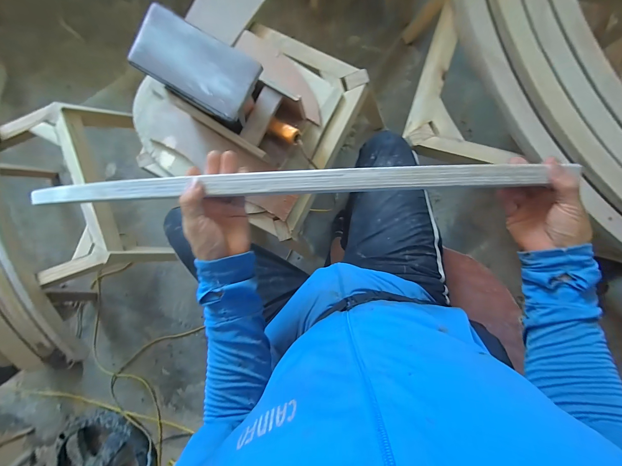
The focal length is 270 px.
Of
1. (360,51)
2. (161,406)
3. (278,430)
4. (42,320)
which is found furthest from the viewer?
(161,406)

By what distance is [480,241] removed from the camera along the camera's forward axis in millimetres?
985

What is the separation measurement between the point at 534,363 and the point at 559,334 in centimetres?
5.2

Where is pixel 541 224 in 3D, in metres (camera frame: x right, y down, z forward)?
(0.321, -0.011, 0.375)

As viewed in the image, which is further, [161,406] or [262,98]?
[161,406]

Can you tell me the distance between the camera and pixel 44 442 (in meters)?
1.181

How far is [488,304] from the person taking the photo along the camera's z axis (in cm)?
61.2

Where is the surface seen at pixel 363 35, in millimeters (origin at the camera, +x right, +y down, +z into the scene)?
(194, -733, 1000)

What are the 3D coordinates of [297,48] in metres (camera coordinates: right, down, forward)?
(-0.031, -0.442, 0.645)

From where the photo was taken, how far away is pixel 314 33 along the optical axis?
39.81 inches

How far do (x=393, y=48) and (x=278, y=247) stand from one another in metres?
0.879

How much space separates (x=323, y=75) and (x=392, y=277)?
50.7 cm

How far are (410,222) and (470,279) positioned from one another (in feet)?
0.753

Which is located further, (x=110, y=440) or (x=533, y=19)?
(x=110, y=440)

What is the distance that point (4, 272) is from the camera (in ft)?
2.331

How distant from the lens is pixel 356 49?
1.018m

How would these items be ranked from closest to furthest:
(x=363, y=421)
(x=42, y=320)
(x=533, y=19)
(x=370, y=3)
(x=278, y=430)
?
(x=363, y=421), (x=278, y=430), (x=533, y=19), (x=42, y=320), (x=370, y=3)

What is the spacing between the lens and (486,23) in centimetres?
54.8

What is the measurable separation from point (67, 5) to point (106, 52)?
0.398 meters

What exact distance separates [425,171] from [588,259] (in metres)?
0.240

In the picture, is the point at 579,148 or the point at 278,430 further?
the point at 579,148

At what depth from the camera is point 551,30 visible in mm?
511

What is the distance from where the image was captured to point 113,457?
110.9 cm
